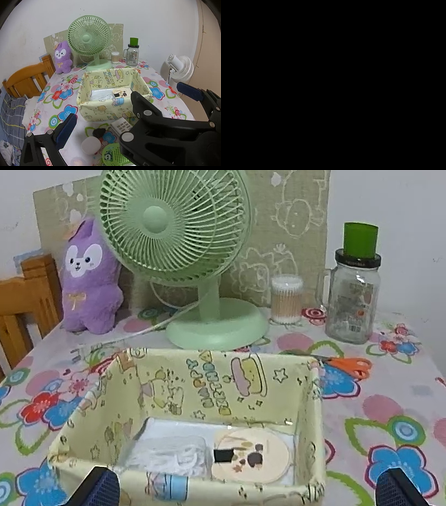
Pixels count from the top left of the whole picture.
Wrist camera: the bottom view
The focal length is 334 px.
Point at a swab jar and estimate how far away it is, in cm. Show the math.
Pixel: (286, 300)
Endpoints: (286, 324), (287, 275)
Apparent size = √((287 - 286)² + (324 - 275)²) = 49 px
Actual size ≈ 8.7 cm
Distance from the camera = focal length · actual size / apparent size = 334 · 8.7 / 49 = 59.3 cm
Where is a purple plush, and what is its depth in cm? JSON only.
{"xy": [90, 278], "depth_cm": 53.5}
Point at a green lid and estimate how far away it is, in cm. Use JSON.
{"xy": [360, 241], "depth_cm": 43.8}
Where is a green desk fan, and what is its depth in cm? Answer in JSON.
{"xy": [177, 224], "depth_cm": 36.3}
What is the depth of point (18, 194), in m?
0.518
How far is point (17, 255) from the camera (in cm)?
59.9
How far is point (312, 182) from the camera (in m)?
0.515
